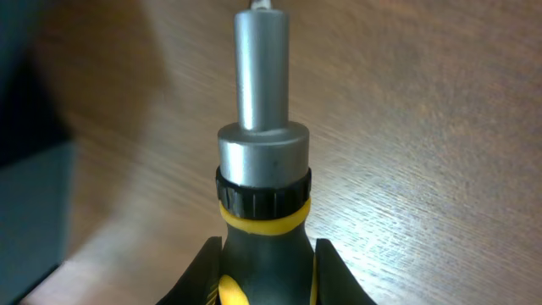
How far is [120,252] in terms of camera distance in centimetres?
27.2

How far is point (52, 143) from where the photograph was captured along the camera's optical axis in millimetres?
211

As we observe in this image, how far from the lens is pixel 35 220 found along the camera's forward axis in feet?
0.73

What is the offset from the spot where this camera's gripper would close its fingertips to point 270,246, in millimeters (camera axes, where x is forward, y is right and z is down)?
(-21, 1, -9)

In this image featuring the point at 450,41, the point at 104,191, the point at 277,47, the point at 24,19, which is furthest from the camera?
the point at 104,191

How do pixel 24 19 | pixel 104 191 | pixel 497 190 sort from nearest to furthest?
pixel 497 190
pixel 24 19
pixel 104 191

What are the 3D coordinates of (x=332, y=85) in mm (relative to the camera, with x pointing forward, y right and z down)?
(156, 36, -37)

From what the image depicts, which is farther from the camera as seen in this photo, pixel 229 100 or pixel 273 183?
pixel 229 100

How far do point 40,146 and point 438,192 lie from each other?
0.912 ft

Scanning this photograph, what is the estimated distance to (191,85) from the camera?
0.18 m

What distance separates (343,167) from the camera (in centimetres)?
17.6

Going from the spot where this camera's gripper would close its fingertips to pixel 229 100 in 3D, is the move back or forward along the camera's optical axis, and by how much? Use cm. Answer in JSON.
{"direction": "forward", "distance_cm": 7.9}

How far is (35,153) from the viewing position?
197 millimetres

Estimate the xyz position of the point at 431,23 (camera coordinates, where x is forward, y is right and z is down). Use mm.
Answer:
(132, 79, -62)

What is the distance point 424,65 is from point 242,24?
0.12 m

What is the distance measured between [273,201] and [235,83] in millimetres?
115

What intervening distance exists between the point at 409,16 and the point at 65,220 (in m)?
0.33

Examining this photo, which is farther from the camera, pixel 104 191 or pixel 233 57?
pixel 104 191

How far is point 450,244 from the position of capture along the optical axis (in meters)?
0.18

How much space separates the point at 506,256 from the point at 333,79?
163mm

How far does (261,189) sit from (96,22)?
173 mm

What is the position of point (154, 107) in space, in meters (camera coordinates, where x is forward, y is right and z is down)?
(0.189, -0.079, -0.031)

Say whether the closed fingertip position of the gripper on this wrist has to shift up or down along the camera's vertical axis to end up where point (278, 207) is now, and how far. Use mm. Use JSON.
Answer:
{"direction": "up", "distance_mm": 21}

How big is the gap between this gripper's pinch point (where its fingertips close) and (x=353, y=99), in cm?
10.2

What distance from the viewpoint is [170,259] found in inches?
10.21

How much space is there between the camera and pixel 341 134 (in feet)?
0.55

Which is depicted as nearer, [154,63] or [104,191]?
[154,63]
